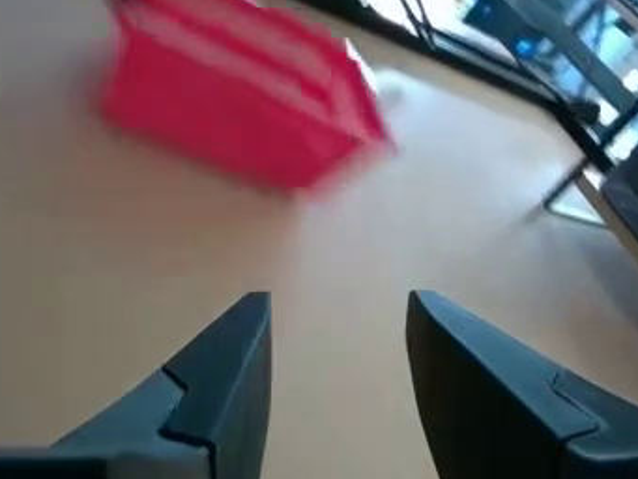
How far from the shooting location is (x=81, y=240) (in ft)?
0.78

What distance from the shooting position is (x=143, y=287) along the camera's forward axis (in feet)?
0.79

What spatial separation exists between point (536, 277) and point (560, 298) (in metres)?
0.02

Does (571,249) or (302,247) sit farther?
(571,249)

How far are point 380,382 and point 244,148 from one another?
0.444 feet

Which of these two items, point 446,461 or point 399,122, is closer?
point 446,461

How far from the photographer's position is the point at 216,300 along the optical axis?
258mm

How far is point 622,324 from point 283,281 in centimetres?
30.5

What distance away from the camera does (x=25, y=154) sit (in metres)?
0.25

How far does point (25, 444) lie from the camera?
0.18m

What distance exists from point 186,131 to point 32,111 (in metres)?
0.07

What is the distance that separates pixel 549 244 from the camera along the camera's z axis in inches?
19.28

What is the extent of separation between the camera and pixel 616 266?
533 mm

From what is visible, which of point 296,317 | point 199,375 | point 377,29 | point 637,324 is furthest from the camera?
point 377,29

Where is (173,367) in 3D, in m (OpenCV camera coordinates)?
(-0.018, 0.016, 0.075)

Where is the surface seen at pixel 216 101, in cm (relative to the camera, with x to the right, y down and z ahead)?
(-5.0, -6.6, 29.3)

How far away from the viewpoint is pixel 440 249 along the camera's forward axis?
38.9 centimetres

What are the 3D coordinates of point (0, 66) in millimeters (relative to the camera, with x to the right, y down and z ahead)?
(-148, -81, 278)

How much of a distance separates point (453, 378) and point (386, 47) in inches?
21.09

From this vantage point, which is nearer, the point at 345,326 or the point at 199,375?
the point at 199,375

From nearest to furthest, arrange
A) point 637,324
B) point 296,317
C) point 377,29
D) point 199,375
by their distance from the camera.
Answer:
point 199,375 < point 296,317 < point 637,324 < point 377,29

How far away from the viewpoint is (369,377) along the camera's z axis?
0.915 feet

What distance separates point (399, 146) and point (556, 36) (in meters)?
3.26
